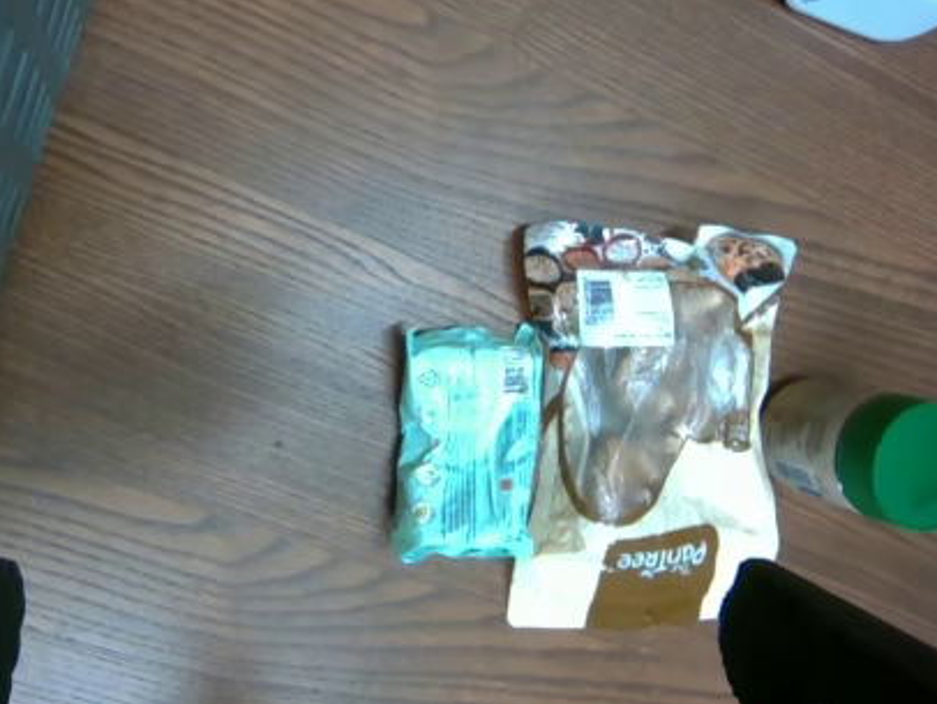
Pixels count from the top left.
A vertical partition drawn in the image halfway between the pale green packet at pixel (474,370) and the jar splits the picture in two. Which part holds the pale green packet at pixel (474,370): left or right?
left
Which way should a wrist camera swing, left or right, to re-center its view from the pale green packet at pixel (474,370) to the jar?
right
